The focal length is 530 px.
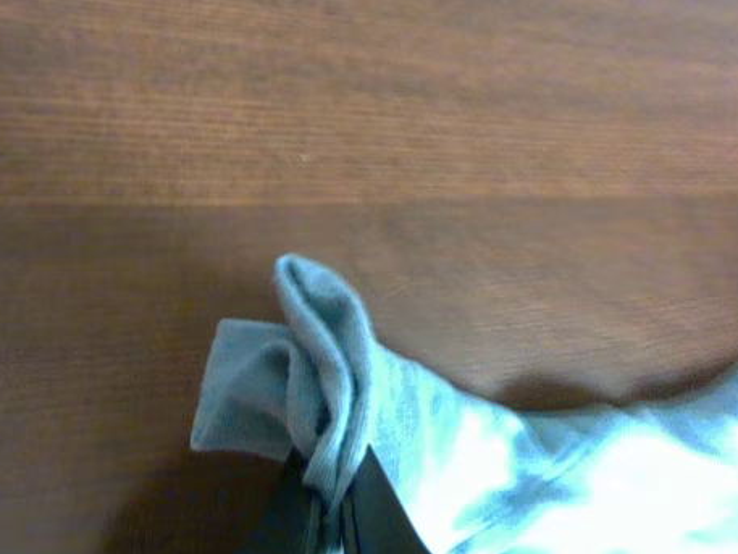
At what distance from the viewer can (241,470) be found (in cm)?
15.3

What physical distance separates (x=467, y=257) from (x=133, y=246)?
11.1 cm

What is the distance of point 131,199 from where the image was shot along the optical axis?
146 millimetres

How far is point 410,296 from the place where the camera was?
0.18 m

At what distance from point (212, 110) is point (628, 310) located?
6.93 inches

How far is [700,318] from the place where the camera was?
9.18 inches

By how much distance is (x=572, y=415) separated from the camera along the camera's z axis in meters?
0.20

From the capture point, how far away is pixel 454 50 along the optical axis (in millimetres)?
193

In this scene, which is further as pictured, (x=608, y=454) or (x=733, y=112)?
(x=733, y=112)

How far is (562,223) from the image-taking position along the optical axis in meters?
0.21

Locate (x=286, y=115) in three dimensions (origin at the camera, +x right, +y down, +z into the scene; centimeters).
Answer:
(-2.6, -5.1, 16.6)

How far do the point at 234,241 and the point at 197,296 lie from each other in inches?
0.78

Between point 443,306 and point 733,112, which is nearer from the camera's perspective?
point 443,306

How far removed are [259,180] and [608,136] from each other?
0.15 metres

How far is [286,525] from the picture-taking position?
63 millimetres

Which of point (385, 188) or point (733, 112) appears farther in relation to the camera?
point (733, 112)

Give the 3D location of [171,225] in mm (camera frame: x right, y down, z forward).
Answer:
(-58, -15, 150)
